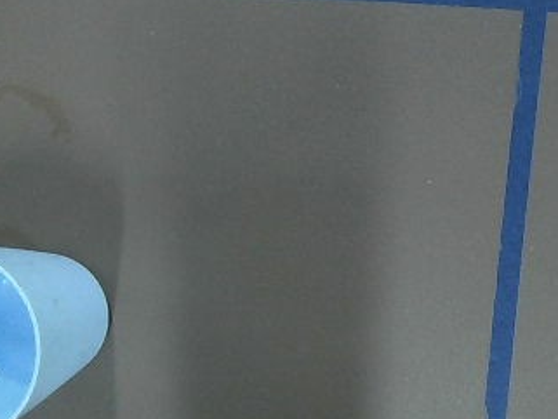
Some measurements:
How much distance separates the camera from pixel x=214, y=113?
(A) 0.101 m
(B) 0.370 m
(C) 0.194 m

B

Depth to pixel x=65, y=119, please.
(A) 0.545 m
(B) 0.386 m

B

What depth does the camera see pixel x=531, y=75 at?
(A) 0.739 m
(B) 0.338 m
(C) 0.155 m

B

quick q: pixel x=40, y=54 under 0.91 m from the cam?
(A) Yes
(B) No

A

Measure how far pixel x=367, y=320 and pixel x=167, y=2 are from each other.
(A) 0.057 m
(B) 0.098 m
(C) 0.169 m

C

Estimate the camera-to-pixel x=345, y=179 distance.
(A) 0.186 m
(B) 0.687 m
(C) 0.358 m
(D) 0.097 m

C

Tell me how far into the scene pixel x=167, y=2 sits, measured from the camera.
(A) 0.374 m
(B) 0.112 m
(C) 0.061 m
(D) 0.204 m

A

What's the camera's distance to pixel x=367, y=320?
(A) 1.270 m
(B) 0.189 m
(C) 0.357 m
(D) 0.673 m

C

